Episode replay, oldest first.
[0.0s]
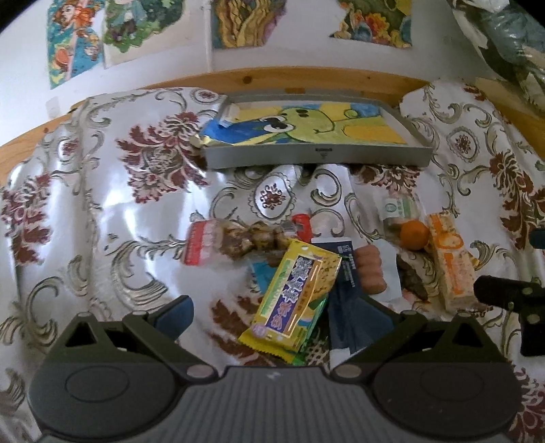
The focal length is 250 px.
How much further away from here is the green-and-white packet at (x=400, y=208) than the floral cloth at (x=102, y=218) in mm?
67 mm.
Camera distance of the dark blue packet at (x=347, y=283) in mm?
224 mm.
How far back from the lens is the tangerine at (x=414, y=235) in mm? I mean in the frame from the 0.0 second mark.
266 mm.
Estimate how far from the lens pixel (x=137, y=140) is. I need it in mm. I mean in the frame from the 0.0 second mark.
326 mm.
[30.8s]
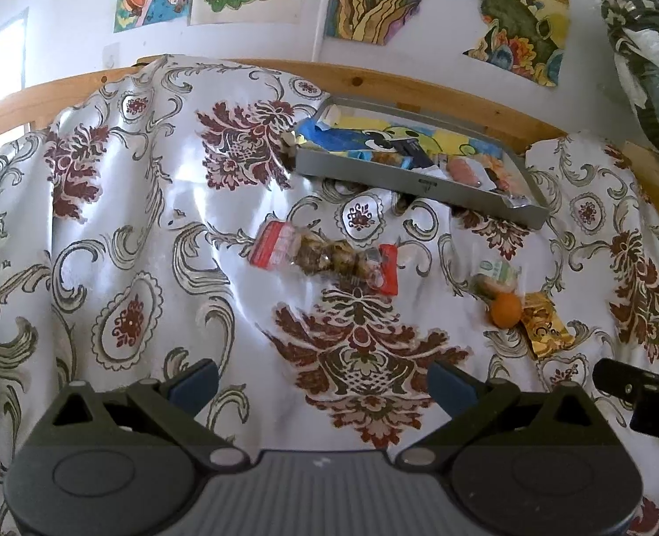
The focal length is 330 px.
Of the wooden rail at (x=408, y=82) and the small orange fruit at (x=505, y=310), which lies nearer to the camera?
The small orange fruit.
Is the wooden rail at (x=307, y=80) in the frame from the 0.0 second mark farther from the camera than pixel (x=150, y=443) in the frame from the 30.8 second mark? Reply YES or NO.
YES.
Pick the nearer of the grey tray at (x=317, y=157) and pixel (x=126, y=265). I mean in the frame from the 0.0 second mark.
Pixel (x=126, y=265).
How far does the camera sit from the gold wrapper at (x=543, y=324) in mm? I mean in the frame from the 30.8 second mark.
287 mm.
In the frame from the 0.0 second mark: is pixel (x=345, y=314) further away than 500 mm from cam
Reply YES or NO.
NO.
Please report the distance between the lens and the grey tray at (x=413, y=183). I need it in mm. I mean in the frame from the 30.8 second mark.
382 mm.
